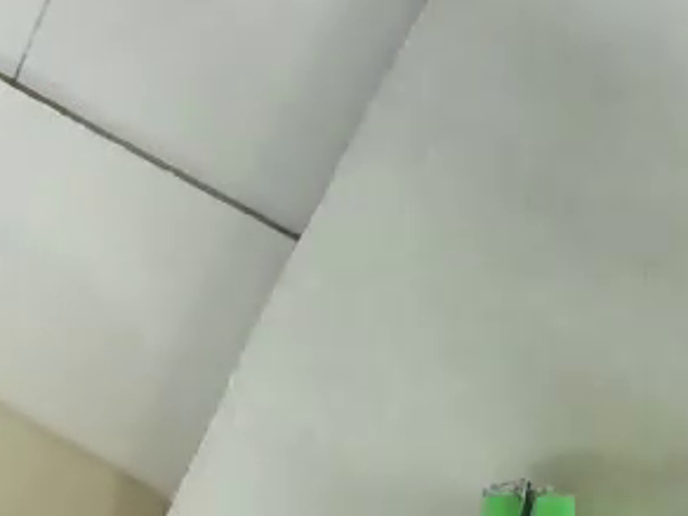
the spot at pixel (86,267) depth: 31.0 cm
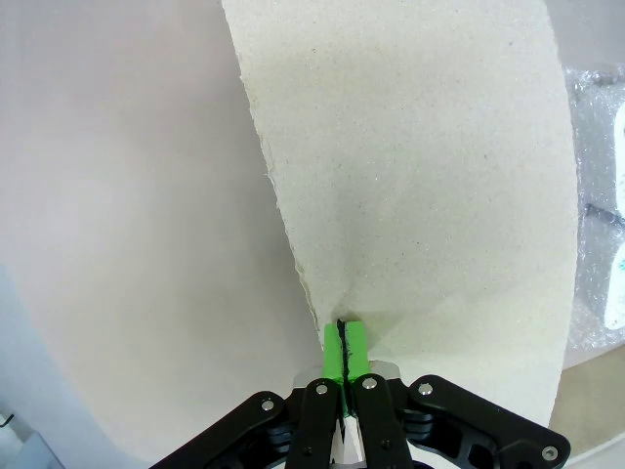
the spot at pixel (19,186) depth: 25.6 cm
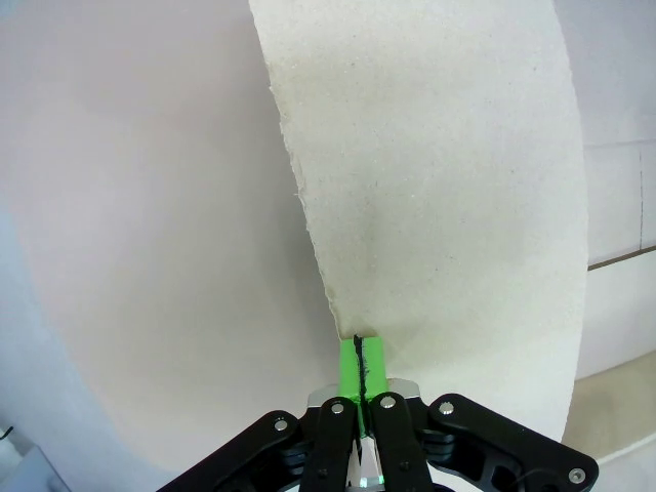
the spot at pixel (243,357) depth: 31.7 cm
